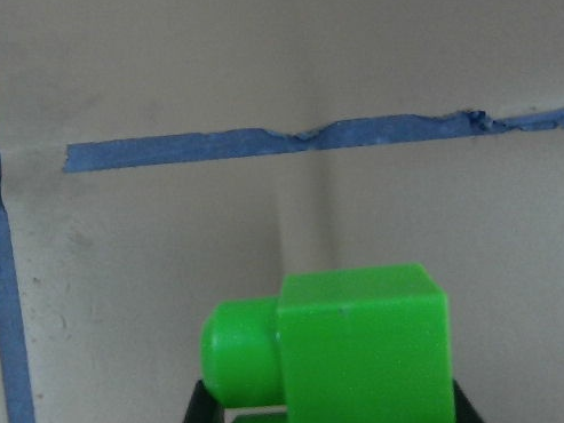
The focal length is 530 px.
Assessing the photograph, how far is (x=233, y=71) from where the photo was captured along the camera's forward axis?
190 mm

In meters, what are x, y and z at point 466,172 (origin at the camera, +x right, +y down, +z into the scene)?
(0.067, -0.014, 0.194)

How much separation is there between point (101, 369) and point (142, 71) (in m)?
0.111

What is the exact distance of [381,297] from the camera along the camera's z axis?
0.384ft

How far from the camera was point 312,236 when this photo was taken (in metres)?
0.196

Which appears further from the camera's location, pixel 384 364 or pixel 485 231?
pixel 485 231

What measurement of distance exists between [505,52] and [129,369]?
0.180 metres

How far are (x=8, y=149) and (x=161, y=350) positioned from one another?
92 millimetres

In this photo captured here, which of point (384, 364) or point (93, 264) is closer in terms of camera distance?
point (384, 364)

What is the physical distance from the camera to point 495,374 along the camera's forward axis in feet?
0.658

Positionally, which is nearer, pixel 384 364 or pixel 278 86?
pixel 384 364

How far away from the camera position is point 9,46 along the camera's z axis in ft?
0.620

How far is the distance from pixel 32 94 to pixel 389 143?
129 mm

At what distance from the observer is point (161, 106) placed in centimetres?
19.1

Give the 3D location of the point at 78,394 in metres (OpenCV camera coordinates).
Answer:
(-0.077, 0.069, 0.201)

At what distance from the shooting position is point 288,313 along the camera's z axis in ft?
0.381

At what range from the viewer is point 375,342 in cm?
11.5

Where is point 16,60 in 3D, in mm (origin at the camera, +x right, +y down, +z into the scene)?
(-94, -54, 190)

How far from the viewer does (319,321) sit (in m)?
0.115

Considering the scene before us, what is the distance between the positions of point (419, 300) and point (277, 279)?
0.289ft

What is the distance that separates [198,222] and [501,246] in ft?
0.368
